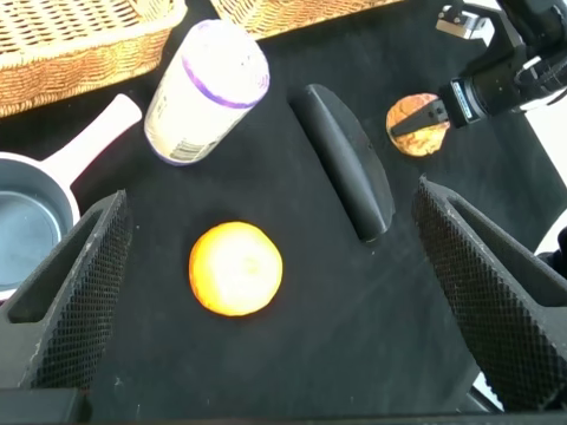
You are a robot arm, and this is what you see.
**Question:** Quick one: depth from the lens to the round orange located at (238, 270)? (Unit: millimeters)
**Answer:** 285 millimeters or so.

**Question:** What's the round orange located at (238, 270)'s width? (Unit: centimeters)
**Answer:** I'd say 7.4 centimeters.

